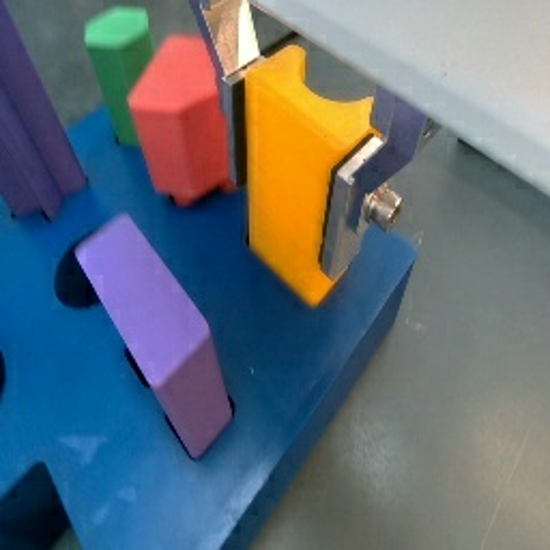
The distance from the camera to the spot at pixel [357, 499] is 0.16m.
The distance from the camera to the spot at pixel [44, 155] is 0.19m.
The distance from the camera to the spot at pixel [381, 411] is 0.18m.
